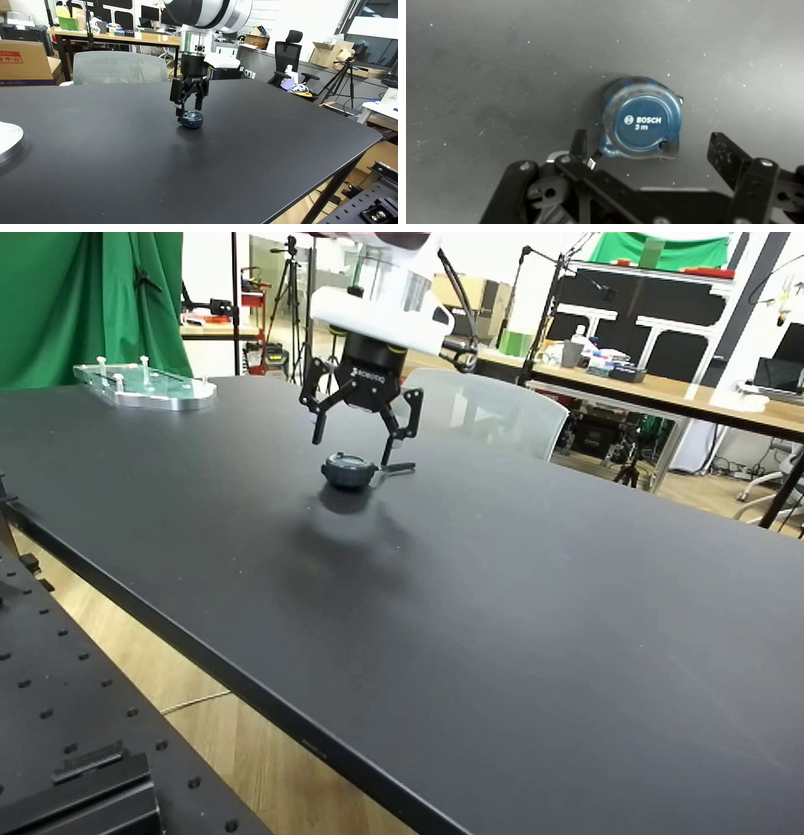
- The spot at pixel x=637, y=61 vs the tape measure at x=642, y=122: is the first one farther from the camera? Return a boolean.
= true
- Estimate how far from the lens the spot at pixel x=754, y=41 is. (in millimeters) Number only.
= 192
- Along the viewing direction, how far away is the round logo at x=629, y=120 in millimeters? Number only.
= 154
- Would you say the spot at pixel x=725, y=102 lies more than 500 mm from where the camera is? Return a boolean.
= false
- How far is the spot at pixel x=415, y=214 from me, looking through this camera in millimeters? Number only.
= 192
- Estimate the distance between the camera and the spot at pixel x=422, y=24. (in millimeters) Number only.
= 158
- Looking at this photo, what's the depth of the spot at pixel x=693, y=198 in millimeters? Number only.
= 92
